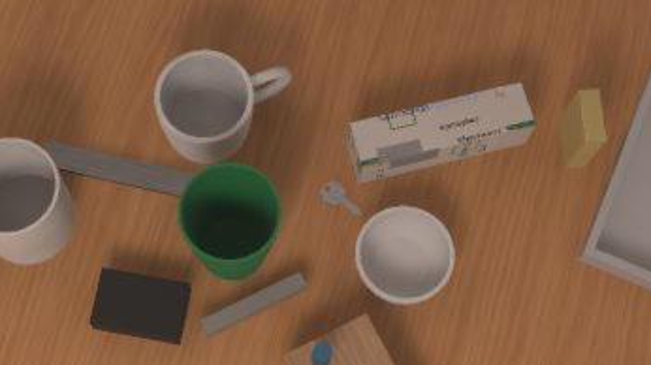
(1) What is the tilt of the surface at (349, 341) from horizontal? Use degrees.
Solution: 0°.
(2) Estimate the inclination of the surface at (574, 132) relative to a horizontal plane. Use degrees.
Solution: 89°.
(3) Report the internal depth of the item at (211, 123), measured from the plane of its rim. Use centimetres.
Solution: 7 cm.
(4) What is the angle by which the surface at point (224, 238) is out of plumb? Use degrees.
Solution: 90°.
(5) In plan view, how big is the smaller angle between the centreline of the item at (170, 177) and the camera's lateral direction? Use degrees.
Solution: 12°.
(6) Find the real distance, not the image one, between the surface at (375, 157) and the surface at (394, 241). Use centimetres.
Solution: 8 cm.
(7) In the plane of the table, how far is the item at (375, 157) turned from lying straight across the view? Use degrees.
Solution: 15°.
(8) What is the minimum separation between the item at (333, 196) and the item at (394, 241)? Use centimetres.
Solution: 2 cm.
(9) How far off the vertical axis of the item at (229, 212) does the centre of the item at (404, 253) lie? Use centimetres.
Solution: 15 cm.
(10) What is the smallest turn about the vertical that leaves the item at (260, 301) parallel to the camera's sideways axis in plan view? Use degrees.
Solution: 27°.
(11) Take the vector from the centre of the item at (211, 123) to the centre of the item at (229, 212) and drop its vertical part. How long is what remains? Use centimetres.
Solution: 12 cm.
